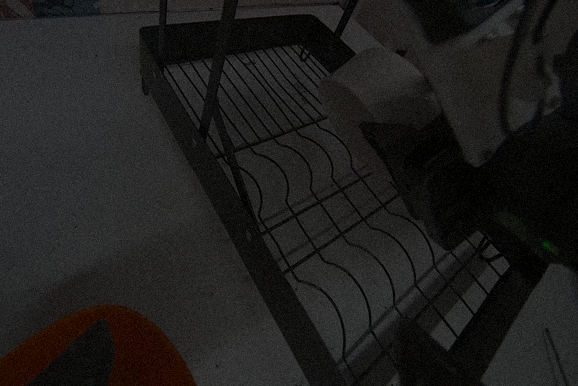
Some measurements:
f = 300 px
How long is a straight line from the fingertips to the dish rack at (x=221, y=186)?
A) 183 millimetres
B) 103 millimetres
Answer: A) 183 millimetres
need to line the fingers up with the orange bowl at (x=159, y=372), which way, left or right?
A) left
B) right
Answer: A) left
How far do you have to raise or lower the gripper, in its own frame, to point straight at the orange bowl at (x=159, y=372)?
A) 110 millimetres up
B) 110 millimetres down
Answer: B) 110 millimetres down
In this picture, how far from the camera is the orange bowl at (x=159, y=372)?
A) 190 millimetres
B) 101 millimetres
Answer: A) 190 millimetres
